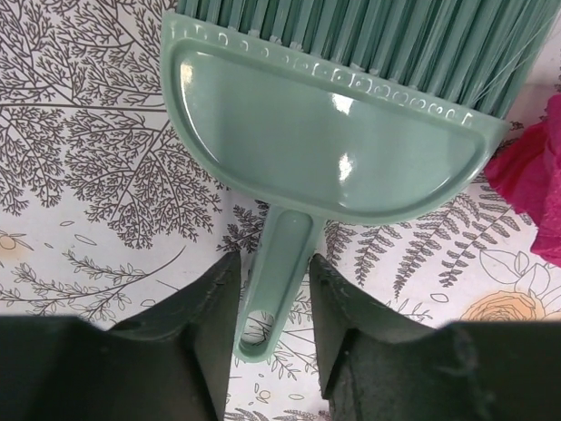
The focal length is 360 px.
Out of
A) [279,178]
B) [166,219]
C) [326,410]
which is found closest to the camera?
[326,410]

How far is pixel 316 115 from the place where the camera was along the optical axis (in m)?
0.110

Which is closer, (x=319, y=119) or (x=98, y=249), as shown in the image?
(x=319, y=119)

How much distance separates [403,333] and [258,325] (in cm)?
10.6

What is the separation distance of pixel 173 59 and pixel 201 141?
26 mm

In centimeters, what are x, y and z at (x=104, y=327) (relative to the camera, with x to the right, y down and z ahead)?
(-8.3, 5.6, 16.5)

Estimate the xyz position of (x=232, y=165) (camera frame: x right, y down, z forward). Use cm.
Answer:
(-1.6, -1.5, 11.9)

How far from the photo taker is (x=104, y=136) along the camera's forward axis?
0.130 meters

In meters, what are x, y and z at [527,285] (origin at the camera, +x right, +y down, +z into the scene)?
(0.112, 0.034, 0.159)

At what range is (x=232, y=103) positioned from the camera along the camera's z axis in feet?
0.360

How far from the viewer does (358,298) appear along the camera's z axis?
0.312 ft

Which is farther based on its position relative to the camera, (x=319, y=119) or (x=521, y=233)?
(x=521, y=233)

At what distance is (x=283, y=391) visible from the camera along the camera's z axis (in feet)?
0.596

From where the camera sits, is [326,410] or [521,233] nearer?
[326,410]

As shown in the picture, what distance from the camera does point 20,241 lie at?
0.478 ft

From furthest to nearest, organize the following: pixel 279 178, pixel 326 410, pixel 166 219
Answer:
pixel 166 219
pixel 279 178
pixel 326 410

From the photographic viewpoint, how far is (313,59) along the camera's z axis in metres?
0.102

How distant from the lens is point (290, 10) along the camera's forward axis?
101 millimetres

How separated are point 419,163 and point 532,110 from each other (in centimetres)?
5.4

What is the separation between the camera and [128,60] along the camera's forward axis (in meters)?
0.120

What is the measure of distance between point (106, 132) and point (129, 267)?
5.7 centimetres

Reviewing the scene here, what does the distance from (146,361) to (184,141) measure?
8.1 centimetres

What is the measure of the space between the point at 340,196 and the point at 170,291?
0.290ft
